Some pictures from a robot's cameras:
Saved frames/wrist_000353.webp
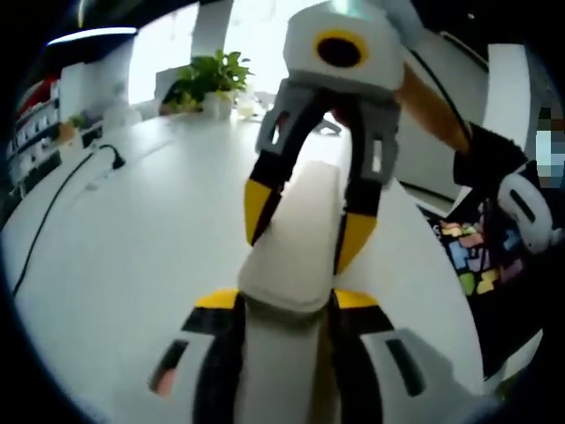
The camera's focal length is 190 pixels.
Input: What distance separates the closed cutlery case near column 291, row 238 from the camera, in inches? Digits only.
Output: 5.1
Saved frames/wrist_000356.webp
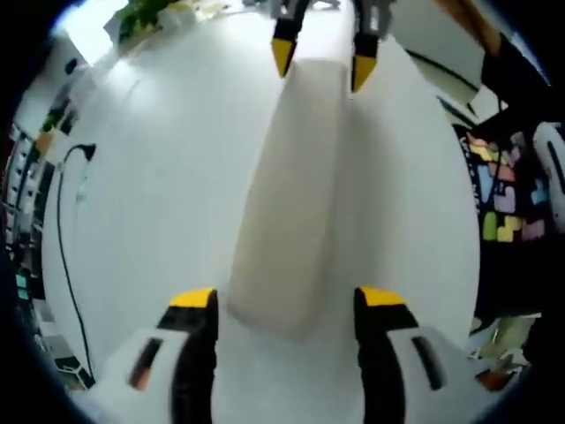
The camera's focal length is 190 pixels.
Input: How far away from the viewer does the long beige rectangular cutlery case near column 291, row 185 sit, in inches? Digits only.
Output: 4.4
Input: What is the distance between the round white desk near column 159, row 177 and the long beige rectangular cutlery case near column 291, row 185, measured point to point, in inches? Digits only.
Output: 5.5
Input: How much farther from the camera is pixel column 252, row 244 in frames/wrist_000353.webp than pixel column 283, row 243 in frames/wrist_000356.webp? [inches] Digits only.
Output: 1.4
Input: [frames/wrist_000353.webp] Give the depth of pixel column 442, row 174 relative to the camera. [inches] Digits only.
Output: 81.1
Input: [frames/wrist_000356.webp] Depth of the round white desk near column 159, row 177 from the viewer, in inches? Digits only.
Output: 6.0
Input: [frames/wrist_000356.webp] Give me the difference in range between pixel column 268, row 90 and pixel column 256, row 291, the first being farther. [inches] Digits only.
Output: 3.0
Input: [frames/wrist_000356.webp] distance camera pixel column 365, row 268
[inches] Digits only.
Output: 4.8
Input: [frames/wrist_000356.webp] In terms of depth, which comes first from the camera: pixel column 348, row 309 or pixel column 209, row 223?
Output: pixel column 348, row 309
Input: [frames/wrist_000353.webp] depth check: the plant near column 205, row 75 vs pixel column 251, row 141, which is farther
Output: plant near column 205, row 75
